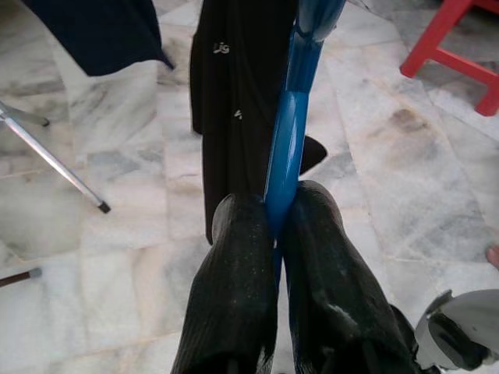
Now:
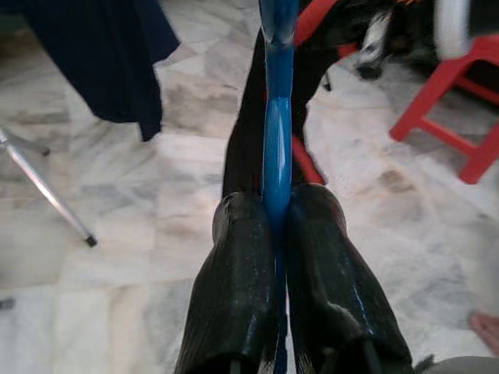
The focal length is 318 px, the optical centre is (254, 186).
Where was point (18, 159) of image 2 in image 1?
[19, 132]
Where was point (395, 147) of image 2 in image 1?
[407, 84]
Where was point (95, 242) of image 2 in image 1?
[109, 208]
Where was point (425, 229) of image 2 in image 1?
[440, 167]
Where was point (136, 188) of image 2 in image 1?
[142, 151]
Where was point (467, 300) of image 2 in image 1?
[484, 234]
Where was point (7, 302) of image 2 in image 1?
[34, 271]
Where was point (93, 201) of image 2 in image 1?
[100, 168]
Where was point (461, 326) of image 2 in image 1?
[478, 259]
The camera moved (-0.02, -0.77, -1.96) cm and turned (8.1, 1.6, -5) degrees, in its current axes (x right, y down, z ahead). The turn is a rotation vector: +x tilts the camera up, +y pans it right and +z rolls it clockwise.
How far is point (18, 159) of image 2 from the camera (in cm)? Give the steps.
Match in image 1: (19, 132)
Lens distortion: small
With the camera's turn undone = (19, 132) rotated by (-8.1, -1.6, 5) degrees = (13, 156)
Shift in x = 13 - 18 = -5 px, too small to triangulate
Depth by eye ≈ 82.1 cm
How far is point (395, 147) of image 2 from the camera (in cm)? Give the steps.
Match in image 1: (407, 84)
Lens distortion: small
With the camera's turn undone = (407, 84) rotated by (-8.1, -1.6, 5) degrees = (398, 145)
Shift in x = 398 - 395 = 3 px, too small to triangulate
Depth by eye ≈ 122.5 cm
